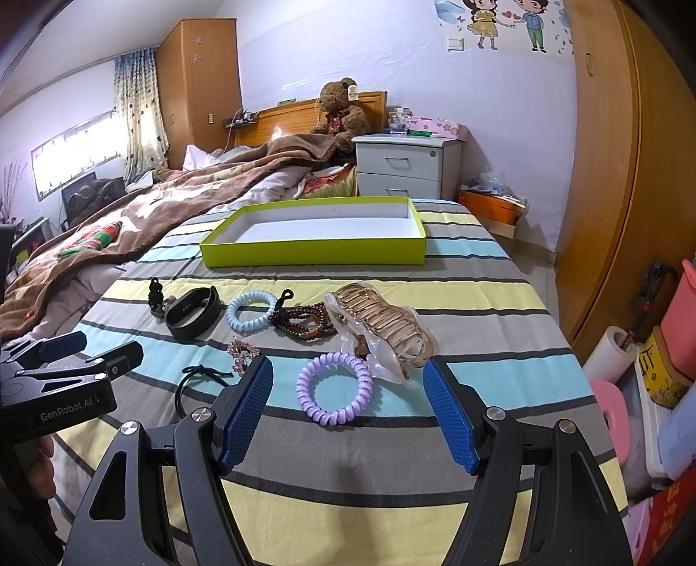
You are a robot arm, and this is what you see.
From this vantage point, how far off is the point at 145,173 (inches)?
The point at 145,173 sits about 75.1 in away.
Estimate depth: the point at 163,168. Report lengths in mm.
2045 mm.
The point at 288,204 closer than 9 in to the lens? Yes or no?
No
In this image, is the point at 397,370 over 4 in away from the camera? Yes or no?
Yes
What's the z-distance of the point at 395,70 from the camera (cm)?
It's 113.7 cm away.
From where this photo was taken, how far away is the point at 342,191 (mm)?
That's 1126 mm.
